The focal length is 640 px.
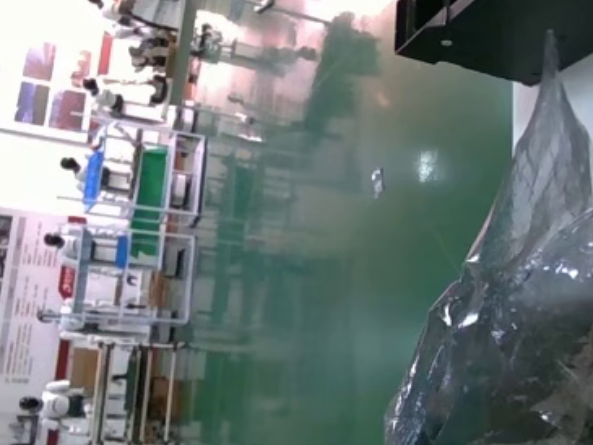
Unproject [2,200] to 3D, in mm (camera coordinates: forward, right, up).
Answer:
(6828, -2996, 216)

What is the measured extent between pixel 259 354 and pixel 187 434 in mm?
2219

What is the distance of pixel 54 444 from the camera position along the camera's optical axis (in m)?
6.69

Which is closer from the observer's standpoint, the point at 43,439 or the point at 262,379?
the point at 262,379

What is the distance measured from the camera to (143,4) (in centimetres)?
461.8

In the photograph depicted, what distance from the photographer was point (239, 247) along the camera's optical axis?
202.08 inches

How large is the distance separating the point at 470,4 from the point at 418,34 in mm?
64

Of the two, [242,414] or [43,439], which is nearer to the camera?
[242,414]

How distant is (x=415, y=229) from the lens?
99.92 inches

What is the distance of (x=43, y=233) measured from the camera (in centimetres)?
687.9

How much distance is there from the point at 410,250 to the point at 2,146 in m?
5.63

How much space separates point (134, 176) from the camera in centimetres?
606.7

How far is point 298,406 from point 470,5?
3196mm

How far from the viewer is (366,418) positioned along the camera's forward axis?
8.862ft

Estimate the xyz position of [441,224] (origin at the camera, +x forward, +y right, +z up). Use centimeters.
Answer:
(235.0, 54.1, -1.0)

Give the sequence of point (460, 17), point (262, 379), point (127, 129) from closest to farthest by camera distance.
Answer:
point (460, 17)
point (262, 379)
point (127, 129)

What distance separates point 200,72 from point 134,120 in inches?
55.19

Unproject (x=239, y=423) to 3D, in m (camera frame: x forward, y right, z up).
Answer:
(4.502, -0.397, -1.420)

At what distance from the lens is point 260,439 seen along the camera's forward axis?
13.184 feet

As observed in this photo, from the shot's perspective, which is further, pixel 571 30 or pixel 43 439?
pixel 43 439

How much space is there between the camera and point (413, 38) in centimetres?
58.2

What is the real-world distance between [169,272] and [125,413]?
4.570 feet

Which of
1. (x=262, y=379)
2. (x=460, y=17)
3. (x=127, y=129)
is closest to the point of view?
(x=460, y=17)
